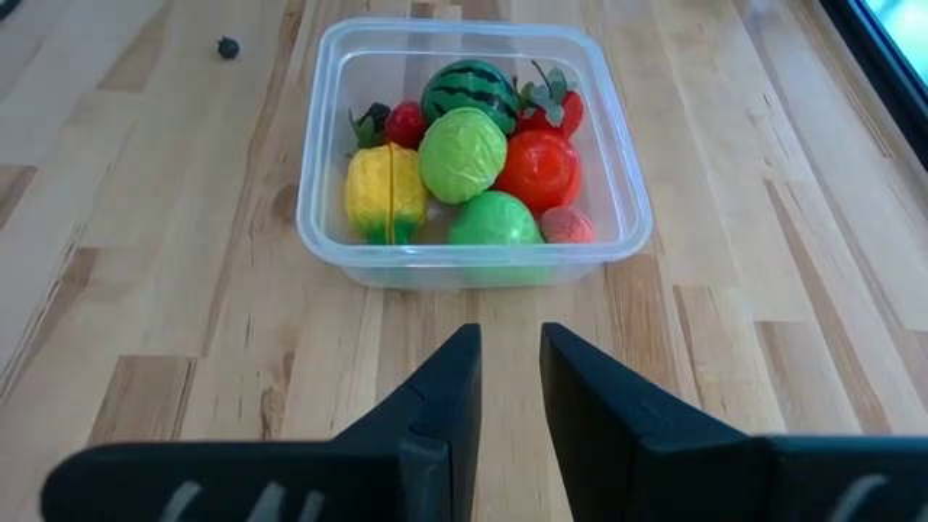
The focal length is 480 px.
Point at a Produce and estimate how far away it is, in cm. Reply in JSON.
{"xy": [461, 150], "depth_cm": 24.4}
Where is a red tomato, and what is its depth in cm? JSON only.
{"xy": [540, 176], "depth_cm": 27.1}
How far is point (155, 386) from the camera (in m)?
0.238
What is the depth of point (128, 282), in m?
0.264
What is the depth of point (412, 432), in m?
0.060
